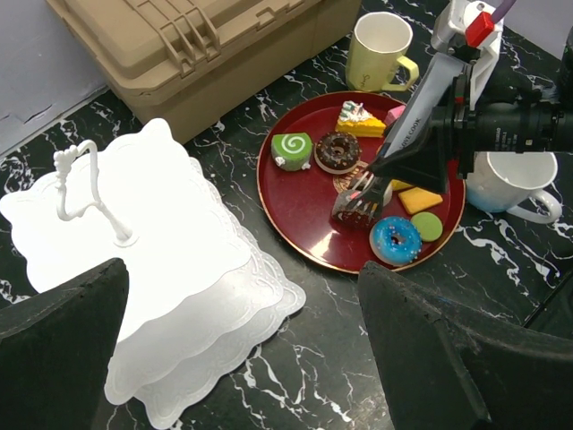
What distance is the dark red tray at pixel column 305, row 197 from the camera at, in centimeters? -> Approx. 58.6 cm
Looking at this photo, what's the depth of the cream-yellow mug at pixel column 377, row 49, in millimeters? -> Approx. 613 mm
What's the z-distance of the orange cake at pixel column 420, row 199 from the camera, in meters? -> Approx. 0.587 m
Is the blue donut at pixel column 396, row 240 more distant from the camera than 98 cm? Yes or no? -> No
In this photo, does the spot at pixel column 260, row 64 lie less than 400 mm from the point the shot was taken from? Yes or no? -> No
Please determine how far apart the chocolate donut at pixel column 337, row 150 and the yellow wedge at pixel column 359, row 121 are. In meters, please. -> Approx. 0.058 m
